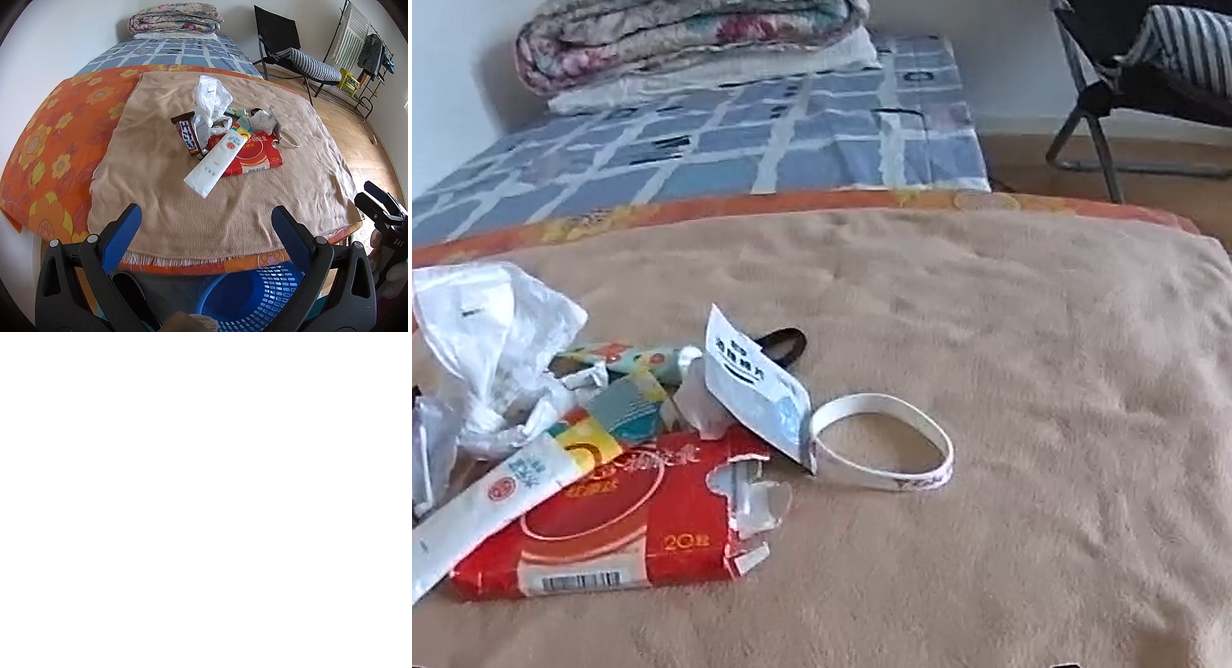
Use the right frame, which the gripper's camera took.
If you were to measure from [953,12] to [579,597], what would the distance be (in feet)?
5.741

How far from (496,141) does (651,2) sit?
476 millimetres

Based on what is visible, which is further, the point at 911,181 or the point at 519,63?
the point at 519,63

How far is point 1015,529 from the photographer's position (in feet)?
0.925

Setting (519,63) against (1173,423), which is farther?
(519,63)

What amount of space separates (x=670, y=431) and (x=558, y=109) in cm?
124.2

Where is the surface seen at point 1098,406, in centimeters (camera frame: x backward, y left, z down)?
(-34.5, -14.9, 3.3)

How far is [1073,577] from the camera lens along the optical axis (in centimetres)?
25.6

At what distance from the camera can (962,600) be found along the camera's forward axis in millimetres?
253

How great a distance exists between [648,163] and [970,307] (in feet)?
2.069

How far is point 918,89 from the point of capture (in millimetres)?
1117

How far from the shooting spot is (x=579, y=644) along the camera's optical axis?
248 millimetres

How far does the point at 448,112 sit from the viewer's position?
1.235 metres

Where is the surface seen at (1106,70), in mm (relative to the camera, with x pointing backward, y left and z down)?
(-962, -450, -431)

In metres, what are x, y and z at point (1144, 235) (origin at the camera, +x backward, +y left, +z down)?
(-0.515, -0.263, -0.090)

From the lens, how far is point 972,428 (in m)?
0.338

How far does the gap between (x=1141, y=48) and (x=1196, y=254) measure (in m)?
0.623

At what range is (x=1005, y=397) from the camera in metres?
0.356

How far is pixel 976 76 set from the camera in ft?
5.716

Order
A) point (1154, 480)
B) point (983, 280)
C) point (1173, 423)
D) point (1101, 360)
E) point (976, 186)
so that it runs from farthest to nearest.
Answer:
point (976, 186)
point (983, 280)
point (1101, 360)
point (1173, 423)
point (1154, 480)

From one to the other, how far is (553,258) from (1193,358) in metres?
0.500

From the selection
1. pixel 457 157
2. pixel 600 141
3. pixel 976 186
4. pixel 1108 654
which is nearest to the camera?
pixel 1108 654
